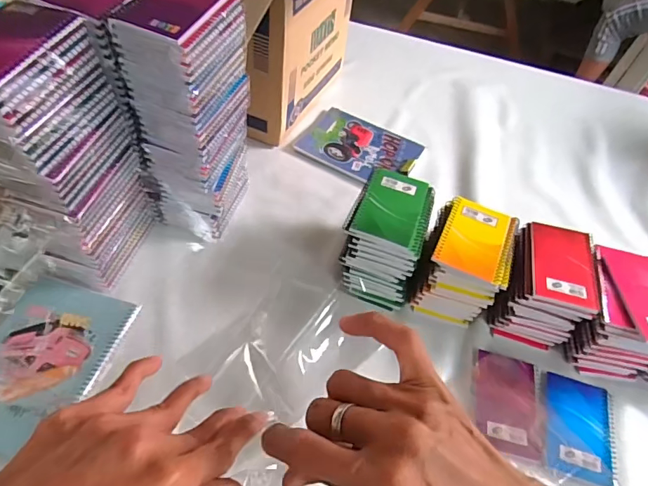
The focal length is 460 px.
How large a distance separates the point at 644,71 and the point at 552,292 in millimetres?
2003

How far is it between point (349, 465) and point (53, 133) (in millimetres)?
457

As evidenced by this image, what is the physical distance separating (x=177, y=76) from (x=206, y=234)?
0.946 feet

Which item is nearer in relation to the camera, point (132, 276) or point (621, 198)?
point (132, 276)

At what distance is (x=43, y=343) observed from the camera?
0.604 m

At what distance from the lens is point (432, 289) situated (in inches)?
26.30

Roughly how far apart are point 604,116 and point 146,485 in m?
1.180

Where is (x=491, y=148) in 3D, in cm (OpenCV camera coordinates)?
(34.9, -19.7, 96.7)

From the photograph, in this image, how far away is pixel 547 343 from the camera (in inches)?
25.96

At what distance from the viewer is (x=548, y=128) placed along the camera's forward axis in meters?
1.032

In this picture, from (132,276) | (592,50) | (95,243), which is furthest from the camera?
(592,50)

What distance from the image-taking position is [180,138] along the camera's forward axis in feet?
1.951

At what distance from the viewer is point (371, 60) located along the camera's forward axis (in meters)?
1.131

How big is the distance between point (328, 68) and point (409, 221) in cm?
48.6

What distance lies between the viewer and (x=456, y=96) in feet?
3.528

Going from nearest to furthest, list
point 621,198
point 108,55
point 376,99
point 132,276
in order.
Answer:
point 108,55 → point 132,276 → point 621,198 → point 376,99

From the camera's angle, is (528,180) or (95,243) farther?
(528,180)

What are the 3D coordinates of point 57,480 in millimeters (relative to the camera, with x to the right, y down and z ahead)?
(-105, 94, 184)

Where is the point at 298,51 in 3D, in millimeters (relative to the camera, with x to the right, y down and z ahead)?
(-43, -327, 794)

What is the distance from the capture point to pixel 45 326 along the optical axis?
0.617 meters

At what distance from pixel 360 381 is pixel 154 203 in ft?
1.890

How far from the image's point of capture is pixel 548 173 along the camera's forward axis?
3.086 ft

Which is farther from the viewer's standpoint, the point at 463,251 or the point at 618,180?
the point at 618,180
